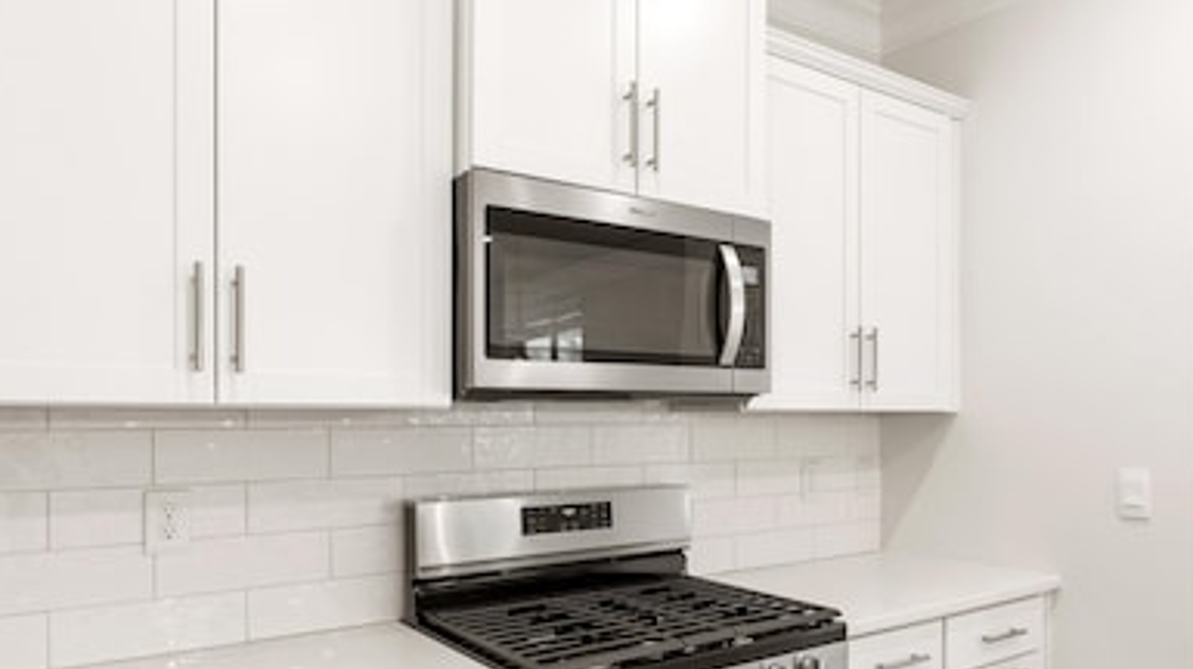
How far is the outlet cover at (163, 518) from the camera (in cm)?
180.0
